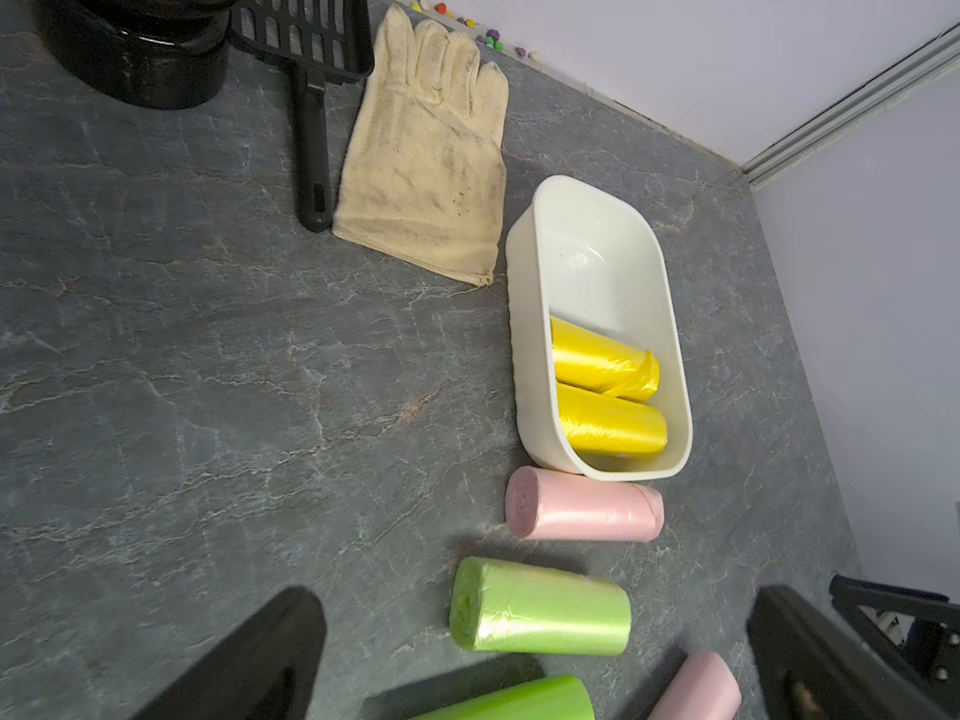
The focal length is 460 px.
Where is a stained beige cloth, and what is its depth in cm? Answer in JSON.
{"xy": [420, 206], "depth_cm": 37.5}
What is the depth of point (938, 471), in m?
0.65
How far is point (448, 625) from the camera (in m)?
0.30
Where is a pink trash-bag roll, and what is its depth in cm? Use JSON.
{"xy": [555, 505], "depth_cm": 32.6}
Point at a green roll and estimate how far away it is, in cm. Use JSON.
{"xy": [520, 607], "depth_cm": 29.1}
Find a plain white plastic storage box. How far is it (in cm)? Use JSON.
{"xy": [587, 274], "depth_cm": 48.2}
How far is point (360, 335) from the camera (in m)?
0.32
